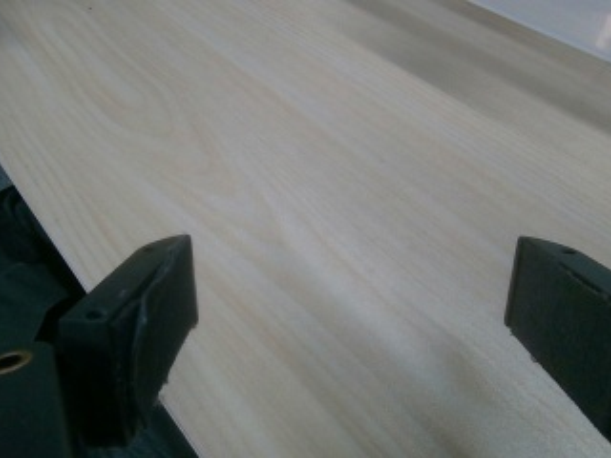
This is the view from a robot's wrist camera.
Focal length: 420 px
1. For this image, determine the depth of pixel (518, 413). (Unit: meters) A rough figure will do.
0.11 meters.
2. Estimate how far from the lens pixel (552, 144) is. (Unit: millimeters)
155 millimeters.
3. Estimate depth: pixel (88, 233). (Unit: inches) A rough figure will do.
6 inches.
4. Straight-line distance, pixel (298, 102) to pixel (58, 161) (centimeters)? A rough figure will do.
11 centimeters.
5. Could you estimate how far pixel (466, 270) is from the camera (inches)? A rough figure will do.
5 inches.
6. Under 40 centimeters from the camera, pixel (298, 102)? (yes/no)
Yes.
